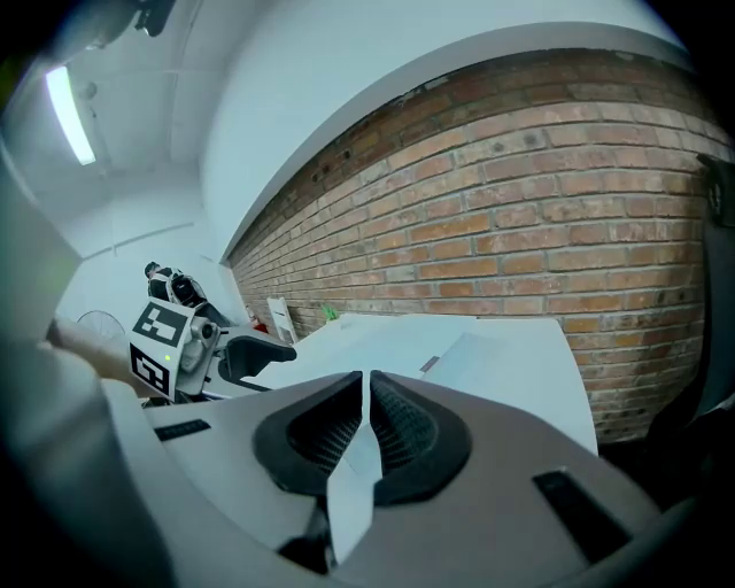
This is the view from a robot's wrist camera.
| 3D distance between pixel (314,320) and pixel (223,179) | 133.5 cm. |
| 3D distance between pixel (521,242) and pixel (451,376) | 35.7 cm. |
| 3D distance between pixel (528,317) and pixel (481,348) | 18.1 cm. |
